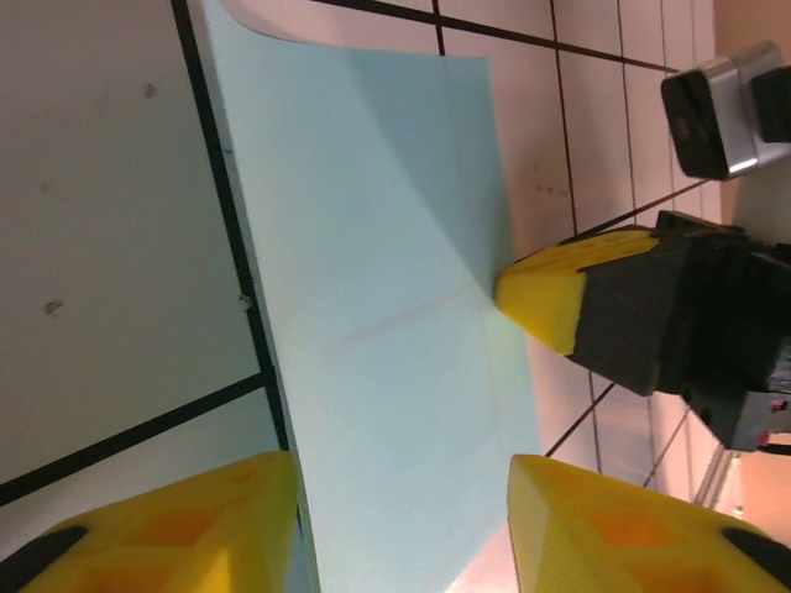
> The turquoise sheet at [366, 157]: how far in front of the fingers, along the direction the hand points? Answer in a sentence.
The approach-axis offset between the TCP and the turquoise sheet is 8.9 centimeters.
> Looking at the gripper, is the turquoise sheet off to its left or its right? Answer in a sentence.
To center on the turquoise sheet, the arm must translate left.
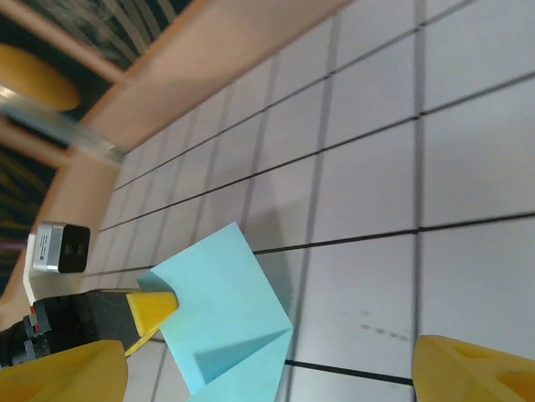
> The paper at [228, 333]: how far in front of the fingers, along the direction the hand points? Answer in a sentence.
The approach-axis offset between the TCP and the paper is 14.9 centimeters.
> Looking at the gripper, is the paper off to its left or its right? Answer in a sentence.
To center on the paper, the arm must translate left.
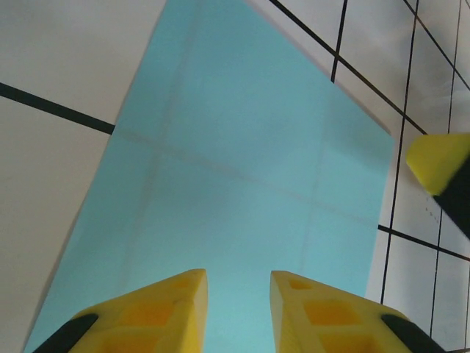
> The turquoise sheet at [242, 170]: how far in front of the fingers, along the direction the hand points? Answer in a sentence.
The approach-axis offset between the TCP and the turquoise sheet is 6.2 centimeters.
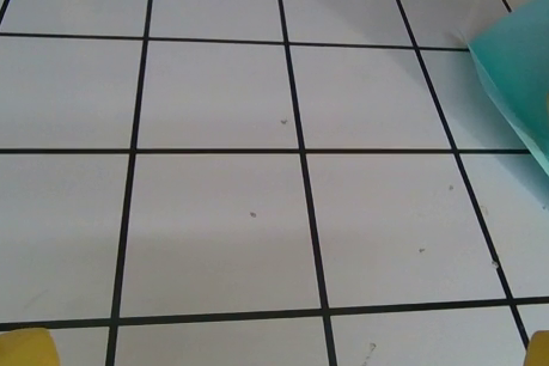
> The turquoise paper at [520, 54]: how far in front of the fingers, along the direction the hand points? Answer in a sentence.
The approach-axis offset between the TCP and the turquoise paper is 28.2 centimeters.
